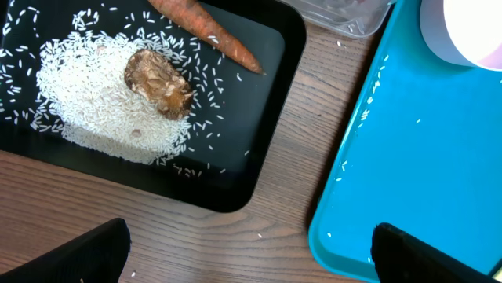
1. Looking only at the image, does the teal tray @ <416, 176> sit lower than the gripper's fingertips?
no
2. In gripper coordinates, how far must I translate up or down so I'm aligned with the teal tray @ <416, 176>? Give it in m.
down: 0.085 m
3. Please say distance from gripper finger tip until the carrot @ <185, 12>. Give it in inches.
7.7 in
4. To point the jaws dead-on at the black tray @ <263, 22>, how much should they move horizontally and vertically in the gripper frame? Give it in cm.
right: 1.2 cm, then up: 6.8 cm
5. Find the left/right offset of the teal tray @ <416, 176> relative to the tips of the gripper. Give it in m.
right: 0.183 m
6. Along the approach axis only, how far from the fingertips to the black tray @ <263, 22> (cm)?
19.3 cm
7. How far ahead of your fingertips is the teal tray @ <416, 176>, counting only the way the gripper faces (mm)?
166 mm
